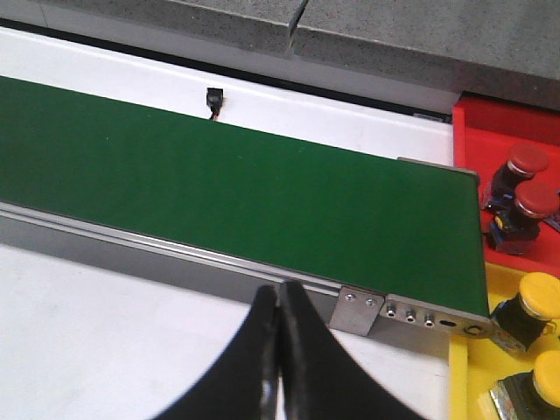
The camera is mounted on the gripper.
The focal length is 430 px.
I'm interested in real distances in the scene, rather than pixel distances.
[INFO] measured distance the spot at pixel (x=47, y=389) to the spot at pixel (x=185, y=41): 44.3 cm
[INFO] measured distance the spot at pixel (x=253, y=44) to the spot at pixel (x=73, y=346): 39.4 cm
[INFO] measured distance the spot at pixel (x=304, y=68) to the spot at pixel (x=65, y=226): 35.6 cm
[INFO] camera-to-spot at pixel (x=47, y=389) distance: 32.9 cm
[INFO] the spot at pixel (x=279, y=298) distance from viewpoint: 10.3 cm
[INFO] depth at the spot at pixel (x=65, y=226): 35.4 cm
